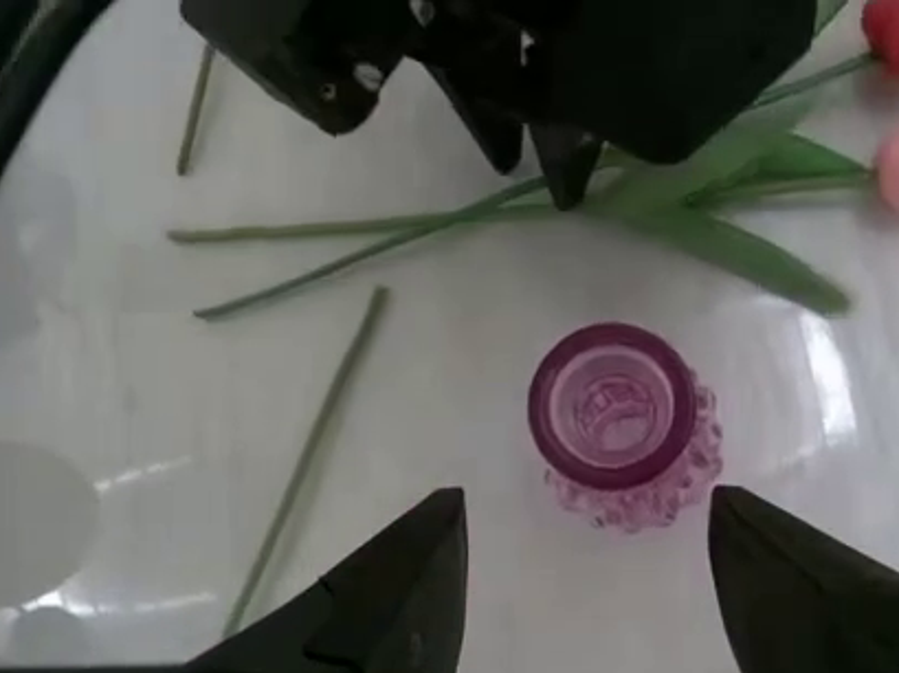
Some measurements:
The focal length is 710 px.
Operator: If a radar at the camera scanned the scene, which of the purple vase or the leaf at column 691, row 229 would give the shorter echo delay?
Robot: The purple vase
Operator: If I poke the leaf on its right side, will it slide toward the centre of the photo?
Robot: Yes
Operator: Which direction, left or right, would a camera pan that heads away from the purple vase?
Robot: Left
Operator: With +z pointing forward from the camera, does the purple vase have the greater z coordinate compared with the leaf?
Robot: No
